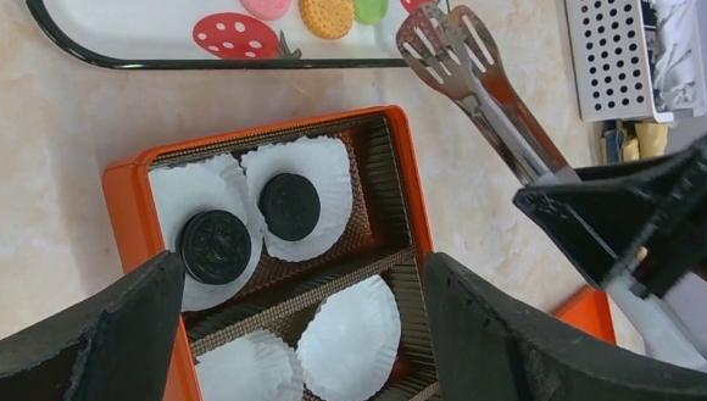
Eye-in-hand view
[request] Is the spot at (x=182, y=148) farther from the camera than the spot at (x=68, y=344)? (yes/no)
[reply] yes
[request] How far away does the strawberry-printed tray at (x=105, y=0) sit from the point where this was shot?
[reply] 29.0 centimeters
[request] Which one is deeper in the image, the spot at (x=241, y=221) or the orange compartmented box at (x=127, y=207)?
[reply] the spot at (x=241, y=221)
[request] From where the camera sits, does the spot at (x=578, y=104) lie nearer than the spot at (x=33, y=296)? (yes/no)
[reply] no
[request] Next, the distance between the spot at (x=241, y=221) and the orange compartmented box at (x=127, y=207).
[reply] 8.6 centimeters
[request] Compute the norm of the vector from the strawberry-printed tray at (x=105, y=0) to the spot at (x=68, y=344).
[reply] 27.1 centimeters
